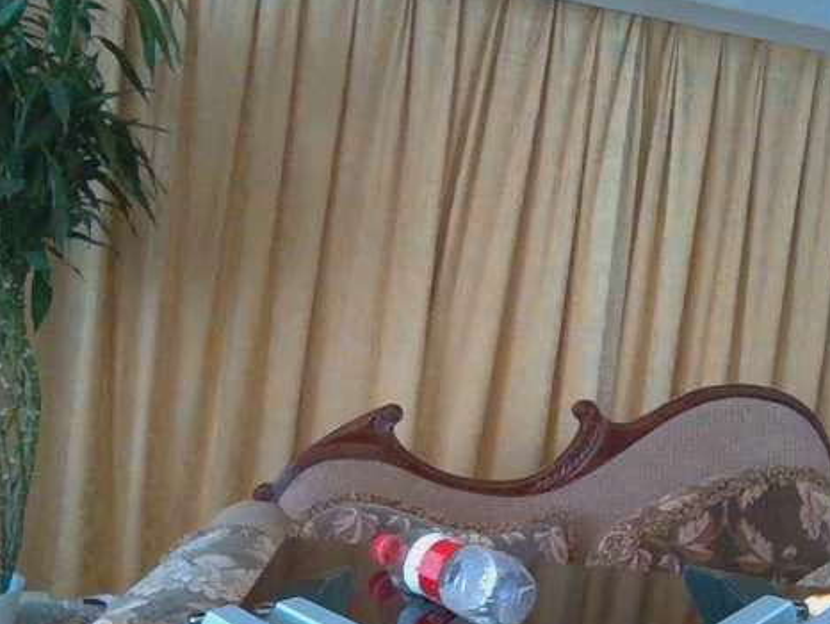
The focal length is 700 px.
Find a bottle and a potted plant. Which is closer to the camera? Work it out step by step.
Bottle: pixel (485, 585), depth ≈ 58.1 cm
Potted plant: pixel (29, 157), depth ≈ 161.0 cm
Depths: 58.1 < 161.0
Closer: bottle
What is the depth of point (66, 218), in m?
1.605
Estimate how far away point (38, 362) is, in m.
2.265
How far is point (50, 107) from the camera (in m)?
1.616
